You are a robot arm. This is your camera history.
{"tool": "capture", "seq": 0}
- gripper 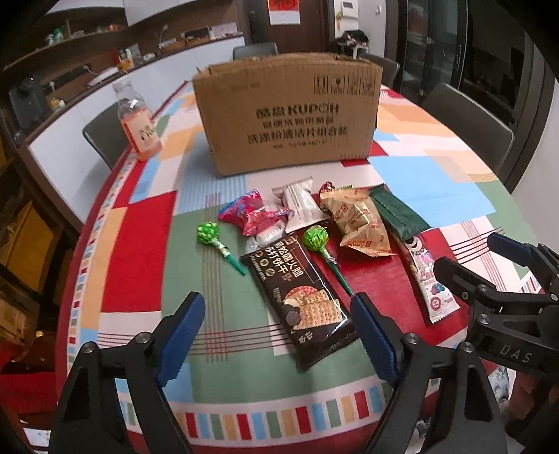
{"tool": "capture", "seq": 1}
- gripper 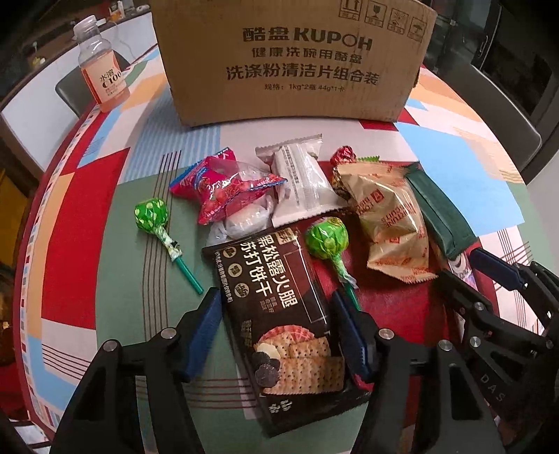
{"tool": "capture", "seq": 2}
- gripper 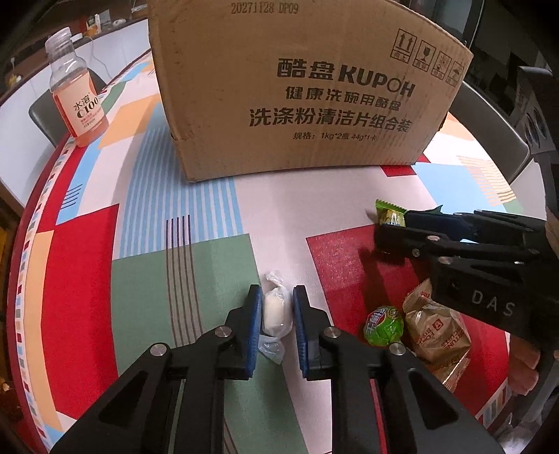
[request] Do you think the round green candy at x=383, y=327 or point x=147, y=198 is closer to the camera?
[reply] round green candy at x=383, y=327
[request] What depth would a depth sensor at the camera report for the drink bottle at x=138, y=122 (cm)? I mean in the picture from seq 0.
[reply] 31.3
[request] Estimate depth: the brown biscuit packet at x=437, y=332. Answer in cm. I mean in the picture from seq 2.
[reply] 9.0
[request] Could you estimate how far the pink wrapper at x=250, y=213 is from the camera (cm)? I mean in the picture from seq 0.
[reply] 21.6
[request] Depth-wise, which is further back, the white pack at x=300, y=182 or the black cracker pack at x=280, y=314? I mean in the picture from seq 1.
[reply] white pack
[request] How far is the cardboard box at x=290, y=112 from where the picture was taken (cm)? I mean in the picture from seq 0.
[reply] 22.7
